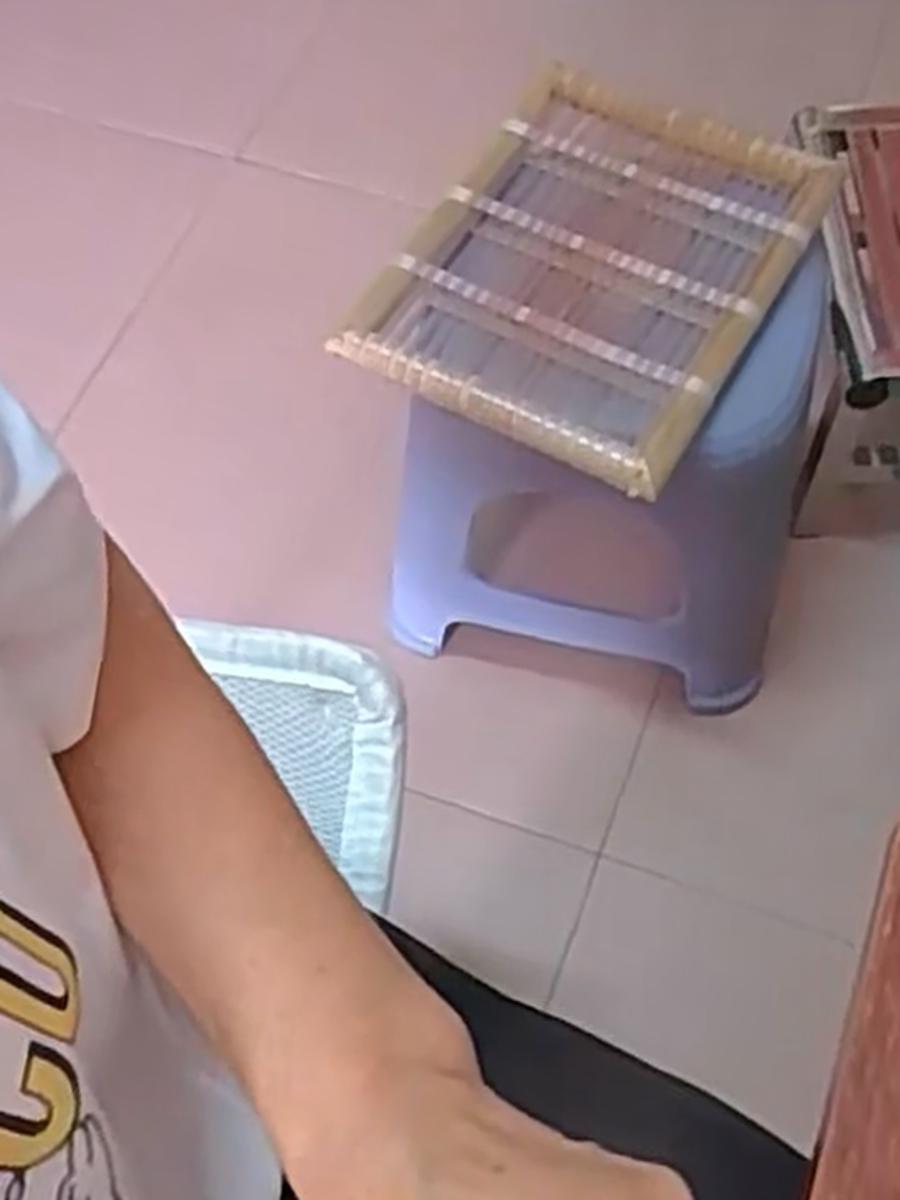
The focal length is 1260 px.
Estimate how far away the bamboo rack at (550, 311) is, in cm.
83.6
